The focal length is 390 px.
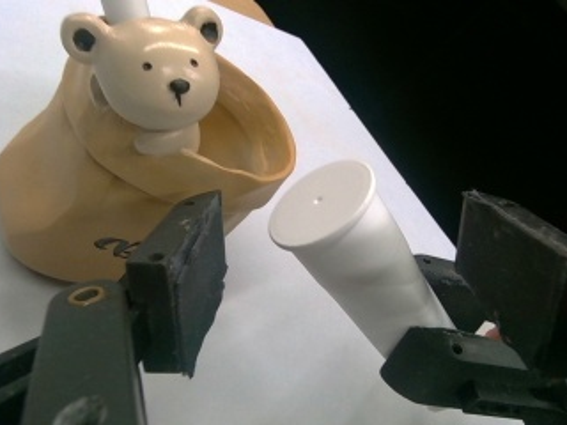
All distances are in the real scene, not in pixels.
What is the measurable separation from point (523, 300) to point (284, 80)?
36.8 cm

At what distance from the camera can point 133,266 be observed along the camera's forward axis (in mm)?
66

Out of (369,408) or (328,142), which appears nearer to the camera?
(369,408)

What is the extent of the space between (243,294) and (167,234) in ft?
0.422

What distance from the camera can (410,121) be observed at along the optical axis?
3.632ft

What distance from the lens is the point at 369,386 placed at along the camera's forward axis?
0.712 feet

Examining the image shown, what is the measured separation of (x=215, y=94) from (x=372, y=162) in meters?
0.360

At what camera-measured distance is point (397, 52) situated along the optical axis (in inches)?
42.88

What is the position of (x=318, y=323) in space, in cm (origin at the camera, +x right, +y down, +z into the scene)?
(2.0, 6.4, 22.1)

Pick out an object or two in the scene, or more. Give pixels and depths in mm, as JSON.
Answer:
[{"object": "tan cup", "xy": [103, 193], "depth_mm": 113}]

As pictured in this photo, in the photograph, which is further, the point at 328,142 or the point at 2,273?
the point at 328,142

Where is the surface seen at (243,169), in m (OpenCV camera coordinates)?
(-0.017, -0.018, 0.164)

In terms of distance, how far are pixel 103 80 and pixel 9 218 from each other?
0.226ft

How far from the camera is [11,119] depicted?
169 millimetres

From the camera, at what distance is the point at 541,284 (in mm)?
70

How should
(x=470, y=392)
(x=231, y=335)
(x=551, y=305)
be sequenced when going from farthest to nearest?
(x=231, y=335)
(x=470, y=392)
(x=551, y=305)

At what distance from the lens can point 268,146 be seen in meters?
0.158

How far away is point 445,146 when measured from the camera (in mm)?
1062
